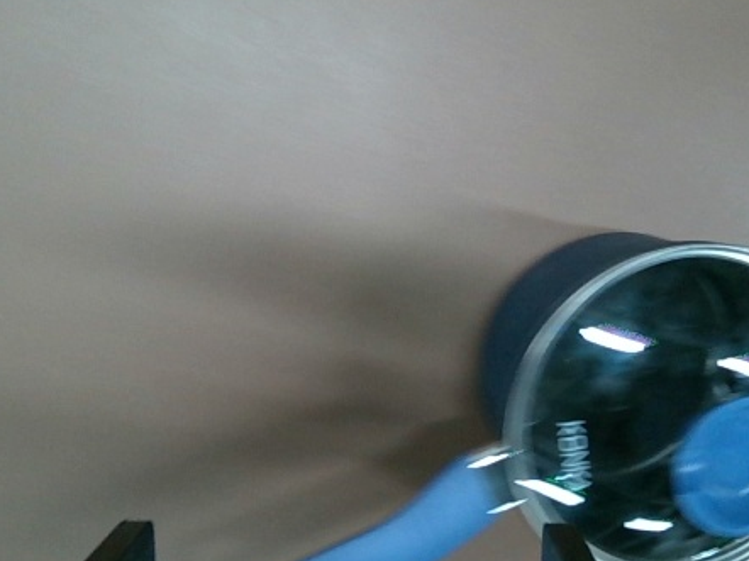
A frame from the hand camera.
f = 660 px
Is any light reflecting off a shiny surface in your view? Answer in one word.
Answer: Yes
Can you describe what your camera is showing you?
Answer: A dark pot with a glass lid, a blue knob and a blue handle sits at the right side on a plain grey-beige surface. Soft shadows stretch out to its left, and the dark tips of the gripper show along the bottom edge. The picture is slightly blurry.
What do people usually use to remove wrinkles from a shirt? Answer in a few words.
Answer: A clothes iron
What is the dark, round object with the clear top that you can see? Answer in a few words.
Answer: A pot with a glass lid
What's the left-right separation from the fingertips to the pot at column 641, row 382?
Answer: Right 12.8 centimetres.
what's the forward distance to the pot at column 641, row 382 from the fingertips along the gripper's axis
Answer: 14.6 centimetres.
